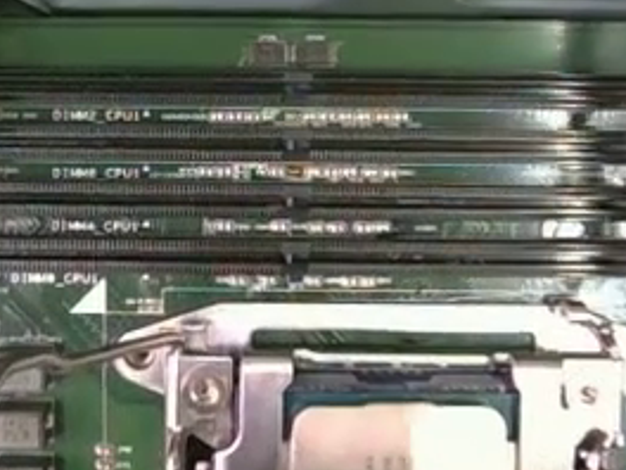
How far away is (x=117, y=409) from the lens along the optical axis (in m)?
0.17

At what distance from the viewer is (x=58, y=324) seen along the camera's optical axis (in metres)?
0.17

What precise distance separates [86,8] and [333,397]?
84 mm

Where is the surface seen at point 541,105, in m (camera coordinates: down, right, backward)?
(-0.024, 0.041, -0.176)

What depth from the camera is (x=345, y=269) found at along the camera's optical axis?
0.18 m

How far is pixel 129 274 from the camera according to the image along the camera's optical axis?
17.3cm

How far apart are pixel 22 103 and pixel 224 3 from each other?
41 millimetres

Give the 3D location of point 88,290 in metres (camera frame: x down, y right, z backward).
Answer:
(0.010, -0.042, -0.173)

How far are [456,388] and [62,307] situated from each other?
73 mm

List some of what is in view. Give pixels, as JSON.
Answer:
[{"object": "thin silvery wire lever", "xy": [48, 361]}]

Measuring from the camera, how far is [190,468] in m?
0.17

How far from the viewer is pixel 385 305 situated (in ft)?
0.58

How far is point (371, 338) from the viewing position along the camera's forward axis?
0.18 meters

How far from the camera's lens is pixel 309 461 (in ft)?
0.57

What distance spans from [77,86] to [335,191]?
0.05m
